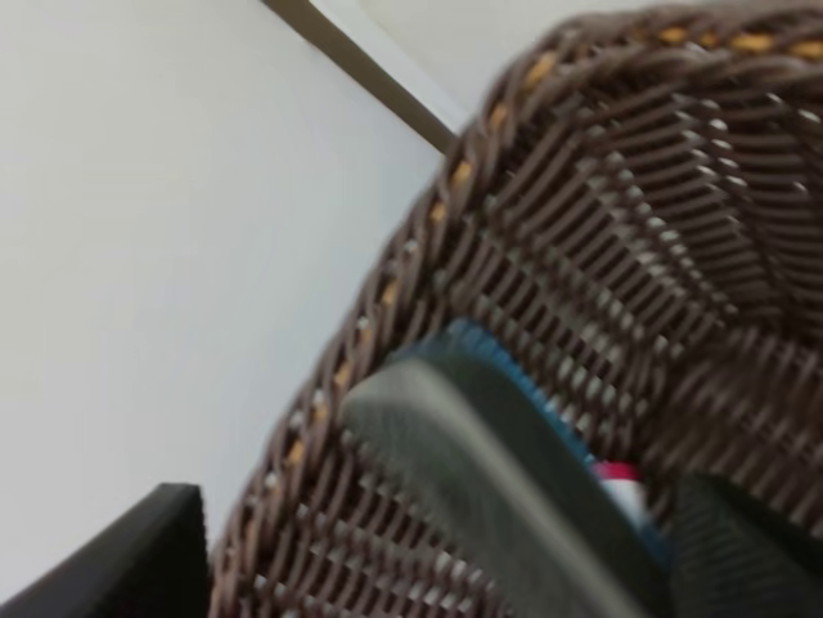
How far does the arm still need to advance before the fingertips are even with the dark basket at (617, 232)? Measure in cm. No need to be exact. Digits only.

10

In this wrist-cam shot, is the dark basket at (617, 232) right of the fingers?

Yes.

